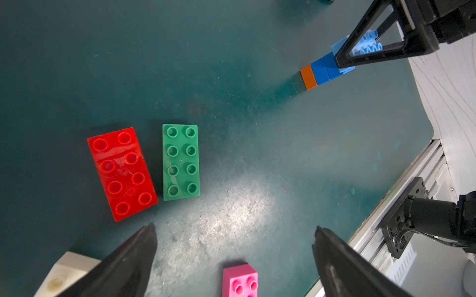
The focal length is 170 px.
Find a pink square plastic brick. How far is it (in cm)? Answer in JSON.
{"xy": [239, 282], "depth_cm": 15.9}
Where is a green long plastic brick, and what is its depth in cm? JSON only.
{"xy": [180, 162], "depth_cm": 15.0}
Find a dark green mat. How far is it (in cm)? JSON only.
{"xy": [257, 128], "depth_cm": 21.0}
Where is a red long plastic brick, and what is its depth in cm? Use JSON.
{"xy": [122, 173], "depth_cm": 13.1}
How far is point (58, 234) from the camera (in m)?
0.124
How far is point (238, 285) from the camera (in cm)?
15.5
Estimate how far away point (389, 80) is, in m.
0.381
